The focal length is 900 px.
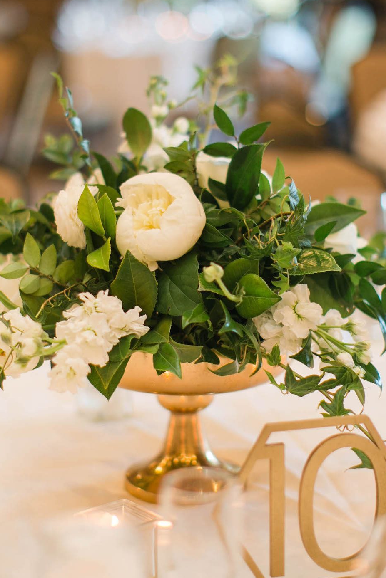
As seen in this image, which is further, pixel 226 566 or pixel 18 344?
pixel 18 344

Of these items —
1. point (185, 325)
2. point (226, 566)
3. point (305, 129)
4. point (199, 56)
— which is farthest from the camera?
point (199, 56)

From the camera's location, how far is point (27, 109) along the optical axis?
20.1ft

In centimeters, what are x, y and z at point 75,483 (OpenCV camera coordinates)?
(-14, 23, 108)

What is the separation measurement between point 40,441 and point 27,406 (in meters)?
0.12

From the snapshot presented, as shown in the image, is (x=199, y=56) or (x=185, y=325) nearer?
(x=185, y=325)

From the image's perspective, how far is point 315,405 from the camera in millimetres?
1335

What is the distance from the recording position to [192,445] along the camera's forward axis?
42.3 inches

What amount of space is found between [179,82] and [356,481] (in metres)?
6.24

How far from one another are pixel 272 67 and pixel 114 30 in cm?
135

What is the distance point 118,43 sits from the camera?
6966 mm

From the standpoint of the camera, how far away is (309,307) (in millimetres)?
876

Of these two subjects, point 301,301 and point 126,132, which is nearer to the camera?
point 301,301

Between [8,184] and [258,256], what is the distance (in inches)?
59.5

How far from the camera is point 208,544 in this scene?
0.60 metres

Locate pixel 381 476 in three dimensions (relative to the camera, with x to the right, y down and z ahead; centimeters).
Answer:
(18, 18, 86)

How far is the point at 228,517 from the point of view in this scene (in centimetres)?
60

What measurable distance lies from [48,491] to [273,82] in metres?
6.06

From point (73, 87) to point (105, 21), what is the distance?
95 cm

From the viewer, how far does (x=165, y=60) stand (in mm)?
6865

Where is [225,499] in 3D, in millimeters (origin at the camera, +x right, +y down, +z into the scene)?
(21, 140, 600)

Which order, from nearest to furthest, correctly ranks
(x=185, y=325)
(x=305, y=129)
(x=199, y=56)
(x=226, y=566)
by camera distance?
(x=226, y=566), (x=185, y=325), (x=305, y=129), (x=199, y=56)

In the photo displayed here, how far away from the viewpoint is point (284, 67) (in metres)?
6.81
